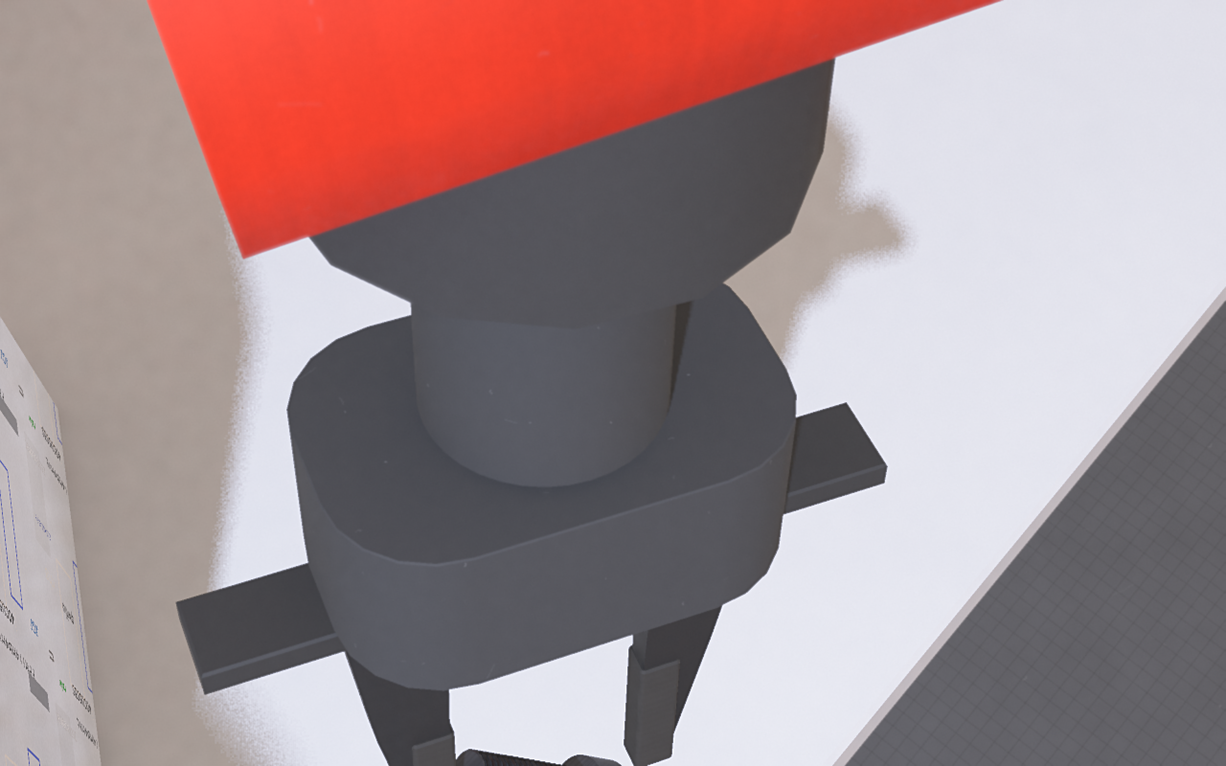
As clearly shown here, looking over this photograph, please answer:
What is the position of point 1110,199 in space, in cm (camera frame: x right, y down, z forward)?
(15.3, -5.7, 65.6)

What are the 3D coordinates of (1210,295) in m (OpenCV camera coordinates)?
(0.180, -0.026, 0.641)

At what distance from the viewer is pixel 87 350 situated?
640 mm

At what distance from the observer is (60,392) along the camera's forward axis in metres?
0.635

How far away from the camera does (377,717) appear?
0.400 metres

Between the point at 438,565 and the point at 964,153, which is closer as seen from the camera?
the point at 438,565

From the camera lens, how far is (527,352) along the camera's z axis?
0.319 meters

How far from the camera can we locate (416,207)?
0.274 m

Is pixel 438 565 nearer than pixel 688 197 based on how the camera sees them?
No

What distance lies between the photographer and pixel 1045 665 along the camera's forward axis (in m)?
1.490

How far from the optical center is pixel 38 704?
525 mm

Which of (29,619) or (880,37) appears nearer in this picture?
(880,37)

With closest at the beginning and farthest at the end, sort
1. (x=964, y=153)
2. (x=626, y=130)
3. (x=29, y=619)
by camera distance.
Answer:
(x=626, y=130) < (x=29, y=619) < (x=964, y=153)

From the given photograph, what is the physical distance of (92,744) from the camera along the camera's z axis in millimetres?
580

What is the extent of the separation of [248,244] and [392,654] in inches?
4.76

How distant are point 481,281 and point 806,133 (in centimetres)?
4.9

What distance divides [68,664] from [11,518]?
0.053 m

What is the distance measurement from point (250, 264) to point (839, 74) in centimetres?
19.5

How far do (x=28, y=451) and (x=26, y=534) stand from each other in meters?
0.033

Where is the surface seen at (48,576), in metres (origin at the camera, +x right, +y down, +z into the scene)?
(-0.151, 0.052, 0.568)

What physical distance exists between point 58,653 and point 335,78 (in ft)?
1.213

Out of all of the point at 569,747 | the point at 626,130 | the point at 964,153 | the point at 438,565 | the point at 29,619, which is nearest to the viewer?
the point at 626,130

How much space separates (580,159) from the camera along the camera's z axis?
26.4 cm
